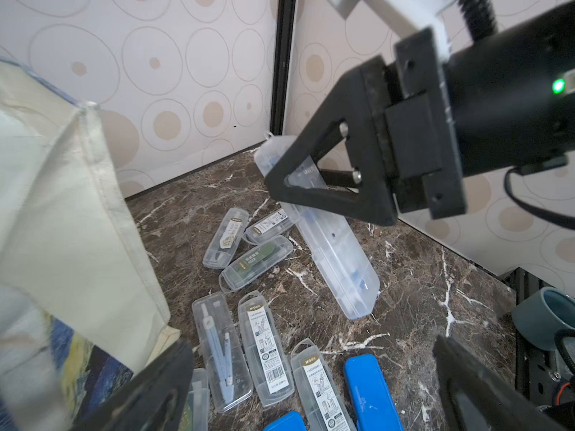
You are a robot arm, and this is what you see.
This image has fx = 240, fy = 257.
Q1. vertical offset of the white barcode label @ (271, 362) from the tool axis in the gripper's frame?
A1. 0.207 m down

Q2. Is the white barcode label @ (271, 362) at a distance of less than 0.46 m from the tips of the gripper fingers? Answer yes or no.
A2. yes

